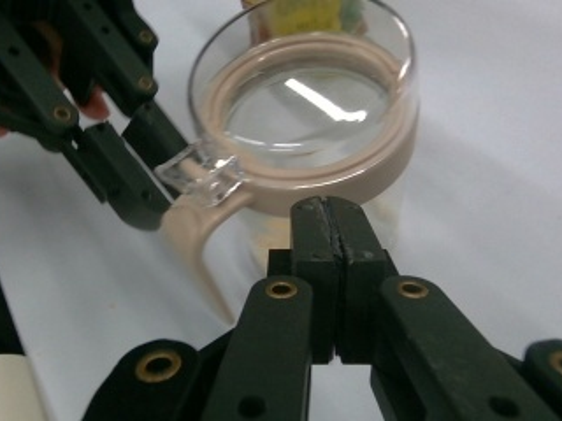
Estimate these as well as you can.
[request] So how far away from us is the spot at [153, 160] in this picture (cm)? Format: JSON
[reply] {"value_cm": 15.2}
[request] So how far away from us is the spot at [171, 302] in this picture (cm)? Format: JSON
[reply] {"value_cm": 20.3}
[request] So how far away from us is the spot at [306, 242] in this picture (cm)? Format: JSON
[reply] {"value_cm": 8.3}
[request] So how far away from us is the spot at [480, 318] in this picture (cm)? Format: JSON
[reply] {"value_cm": 17.1}
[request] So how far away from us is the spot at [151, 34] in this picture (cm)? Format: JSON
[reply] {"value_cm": 16.1}
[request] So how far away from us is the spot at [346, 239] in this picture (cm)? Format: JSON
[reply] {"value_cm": 8.3}
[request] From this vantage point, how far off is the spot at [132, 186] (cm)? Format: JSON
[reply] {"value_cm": 13.3}
